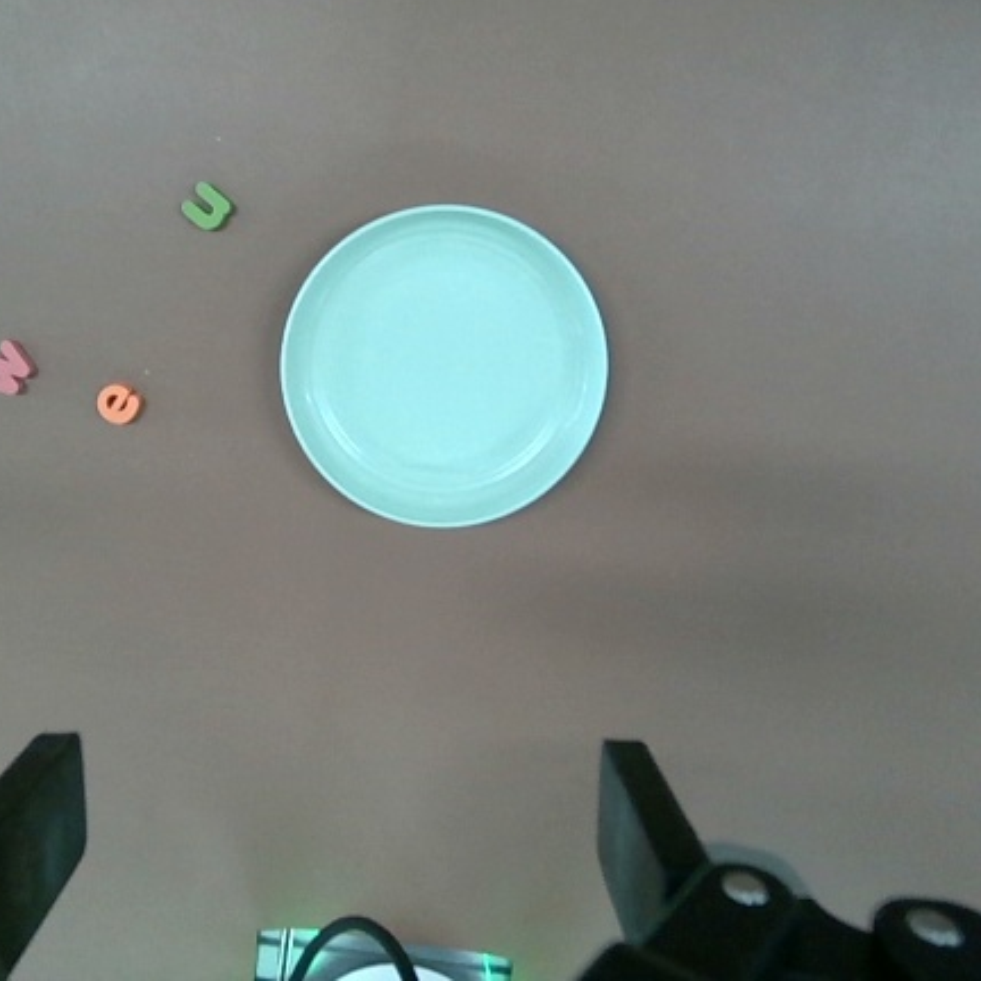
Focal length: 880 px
forward gap from the fingertips along the gripper's pointing direction to the plate at column 443, row 355:
396 millimeters
required lateral move for the plate at column 443, row 355:
right
